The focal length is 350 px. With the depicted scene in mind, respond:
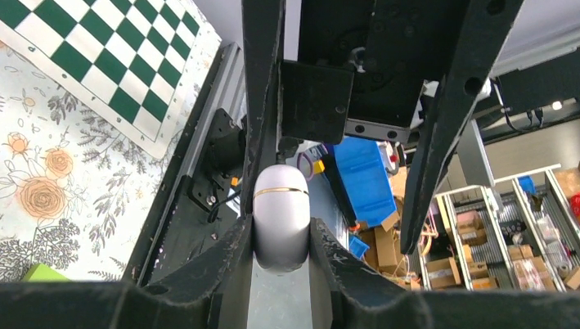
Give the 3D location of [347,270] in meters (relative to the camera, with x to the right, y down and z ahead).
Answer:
(0.014, 0.027, 0.087)

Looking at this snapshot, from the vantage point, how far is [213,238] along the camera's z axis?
0.51m

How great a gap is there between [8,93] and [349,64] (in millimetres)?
325

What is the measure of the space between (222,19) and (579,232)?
3921 millimetres

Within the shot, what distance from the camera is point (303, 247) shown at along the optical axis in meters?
0.13

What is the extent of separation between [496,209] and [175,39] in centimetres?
416.6

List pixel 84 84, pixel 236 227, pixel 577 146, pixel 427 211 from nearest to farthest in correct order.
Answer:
pixel 236 227
pixel 427 211
pixel 84 84
pixel 577 146

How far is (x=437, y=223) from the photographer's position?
4.08 m

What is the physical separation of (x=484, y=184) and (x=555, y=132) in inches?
165.44

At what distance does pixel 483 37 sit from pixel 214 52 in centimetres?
59.7

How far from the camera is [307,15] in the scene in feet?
0.65

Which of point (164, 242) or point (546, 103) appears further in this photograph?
point (546, 103)

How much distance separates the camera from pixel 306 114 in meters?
0.21

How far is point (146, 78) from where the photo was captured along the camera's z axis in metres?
0.50

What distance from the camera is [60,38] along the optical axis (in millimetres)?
396

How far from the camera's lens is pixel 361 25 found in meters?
0.20

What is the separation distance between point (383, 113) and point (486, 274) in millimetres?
4108

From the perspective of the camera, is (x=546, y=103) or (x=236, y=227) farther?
(x=546, y=103)

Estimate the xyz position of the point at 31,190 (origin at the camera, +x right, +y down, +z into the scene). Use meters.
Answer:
(-0.240, 0.024, 0.318)

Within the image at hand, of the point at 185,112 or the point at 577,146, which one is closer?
the point at 185,112

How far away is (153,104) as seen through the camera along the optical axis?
493mm

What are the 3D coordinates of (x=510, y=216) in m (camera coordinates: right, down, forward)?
(2.403, 0.567, 3.814)

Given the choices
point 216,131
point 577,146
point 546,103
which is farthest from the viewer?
point 577,146
